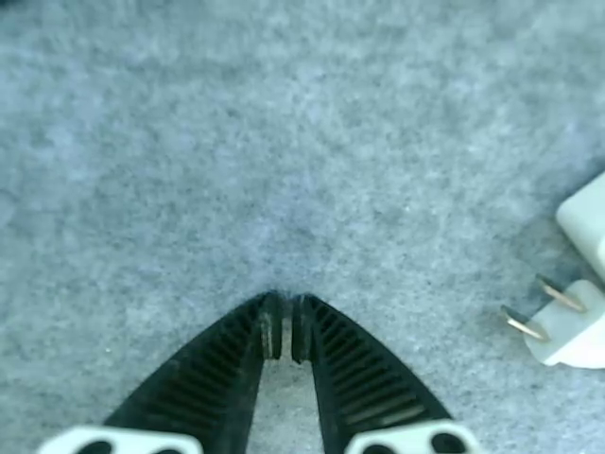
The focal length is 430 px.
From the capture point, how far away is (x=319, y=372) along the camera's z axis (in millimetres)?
98

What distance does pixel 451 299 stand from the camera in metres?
0.12

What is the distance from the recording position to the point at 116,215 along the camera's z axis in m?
0.11

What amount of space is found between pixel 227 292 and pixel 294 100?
5.4cm

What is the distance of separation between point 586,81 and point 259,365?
0.10 metres

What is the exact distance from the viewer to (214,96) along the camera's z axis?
0.319 ft

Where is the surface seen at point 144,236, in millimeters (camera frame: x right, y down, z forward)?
(-43, 2, 110)

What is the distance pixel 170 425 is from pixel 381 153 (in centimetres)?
7.3

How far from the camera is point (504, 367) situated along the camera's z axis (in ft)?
0.43

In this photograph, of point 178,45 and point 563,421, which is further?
point 563,421

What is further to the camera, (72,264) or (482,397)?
(482,397)

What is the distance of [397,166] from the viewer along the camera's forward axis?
0.10 meters

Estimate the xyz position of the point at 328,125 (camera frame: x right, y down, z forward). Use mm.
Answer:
(4, -24, 100)

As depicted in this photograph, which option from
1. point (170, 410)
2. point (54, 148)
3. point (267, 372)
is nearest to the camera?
point (170, 410)

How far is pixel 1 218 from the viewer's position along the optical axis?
0.358 ft

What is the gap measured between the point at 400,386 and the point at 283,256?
0.143 feet

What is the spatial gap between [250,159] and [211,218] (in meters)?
0.02

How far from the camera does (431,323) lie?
0.12 meters

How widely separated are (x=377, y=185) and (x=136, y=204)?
60 millimetres

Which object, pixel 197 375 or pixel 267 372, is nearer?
pixel 197 375

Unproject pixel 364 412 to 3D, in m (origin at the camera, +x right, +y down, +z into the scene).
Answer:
(0.010, 0.036, 0.084)

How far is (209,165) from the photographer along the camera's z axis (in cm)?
10.3

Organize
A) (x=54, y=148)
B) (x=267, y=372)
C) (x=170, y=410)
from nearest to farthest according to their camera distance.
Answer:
(x=170, y=410), (x=54, y=148), (x=267, y=372)
